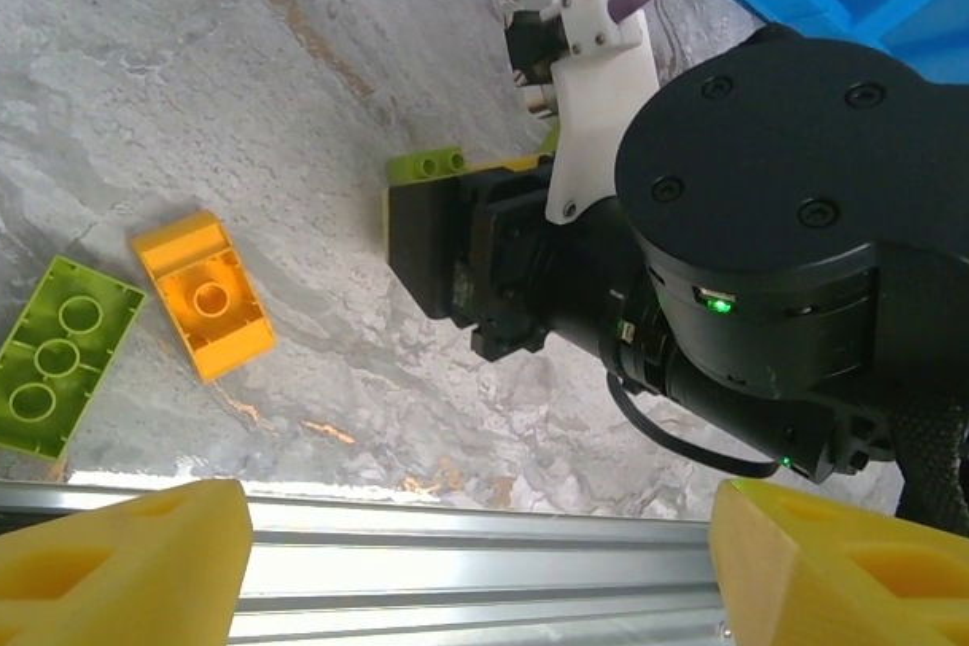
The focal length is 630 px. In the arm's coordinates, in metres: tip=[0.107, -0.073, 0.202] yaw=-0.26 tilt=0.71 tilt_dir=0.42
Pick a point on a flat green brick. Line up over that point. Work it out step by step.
Flat green brick: at (50, 357)
Where the gripper would land: (224, 361)
Offset right in the image: about -0.058 m
Offset up in the image: about 0.006 m
Image right, in the arm's axes = (cos(yaw), sin(yaw)) = (cos(-0.26), sin(-0.26)) = (0.966, -0.257)
Image up, in the arm's axes = (-sin(yaw), cos(yaw)) = (0.257, 0.966)
Move = offset right * image right + offset up * image up = -0.058 * (0.966, -0.257) + 0.006 * (0.257, 0.966) = (-0.054, 0.021) m
New position = tip + move = (0.107, -0.073) + (-0.054, 0.021) = (0.053, -0.052) m
Length of the move = sqrt((-0.054)^2 + 0.021^2) = 0.058 m
Lined up before moving (within 0.02 m)? 0.058 >= 0.02, so no
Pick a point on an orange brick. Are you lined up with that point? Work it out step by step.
Orange brick: at (206, 293)
Where the gripper would land: (224, 361)
Offset right in the image: about -0.007 m
Offset up in the image: about 0.026 m
Image right, in the arm's axes = (cos(yaw), sin(yaw)) = (cos(-0.26), sin(-0.26)) = (0.966, -0.257)
Image up, in the arm's axes = (-sin(yaw), cos(yaw)) = (0.257, 0.966)
Move = offset right * image right + offset up * image up = -0.007 * (0.966, -0.257) + 0.026 * (0.257, 0.966) = (0.000, 0.027) m
New position = tip + move = (0.107, -0.073) + (0.000, 0.027) = (0.107, -0.046) m
Length of the move = sqrt(0.000^2 + 0.027^2) = 0.027 m
Lined up (within 0.02 m)? 0.027 >= 0.02, so no
